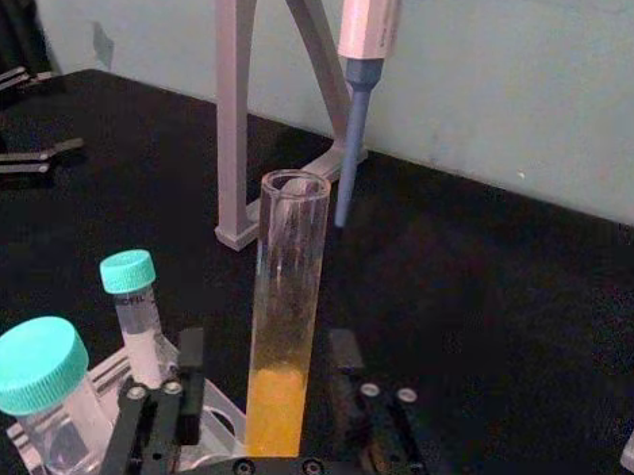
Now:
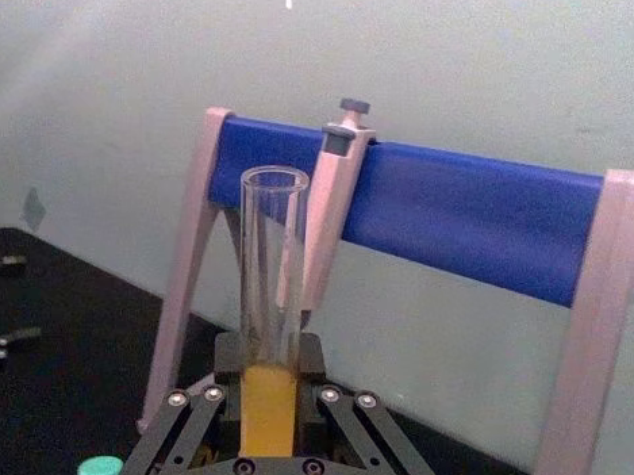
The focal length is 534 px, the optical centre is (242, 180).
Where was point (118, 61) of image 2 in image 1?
out of view
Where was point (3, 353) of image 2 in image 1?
[45, 167]
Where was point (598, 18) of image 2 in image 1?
out of view
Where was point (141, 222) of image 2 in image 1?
[204, 31]
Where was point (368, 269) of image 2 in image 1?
[470, 23]
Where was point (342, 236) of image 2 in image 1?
out of view
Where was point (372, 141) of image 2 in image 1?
out of view
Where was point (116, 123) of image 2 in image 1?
out of view
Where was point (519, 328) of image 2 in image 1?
out of view
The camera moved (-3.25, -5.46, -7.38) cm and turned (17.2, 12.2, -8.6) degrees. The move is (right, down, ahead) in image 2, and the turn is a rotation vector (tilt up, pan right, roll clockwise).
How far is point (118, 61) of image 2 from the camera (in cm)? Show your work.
Same point in image 1: out of view, so can't triangulate
Depth by eye ≈ 65.4 cm
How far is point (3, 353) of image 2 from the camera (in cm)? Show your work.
Same point in image 1: (45, 167)
Lens distortion: small
With the camera's turn undone = (45, 167) rotated by (-17.2, -12.2, 8.6) degrees = (-115, 295)
Shift in x = -115 - 3 = -118 px
Pixels from centre = -115 - 242 = -357 px
Depth = (focal length · move right - pixels from centre · move ahead) / shift = (534 · (-3.25) - (-357) · (-7.38)) / (-118) = (-1735.5 - 2634.66) / (-118) = -4370.16 / (-118) = 37.0 cm
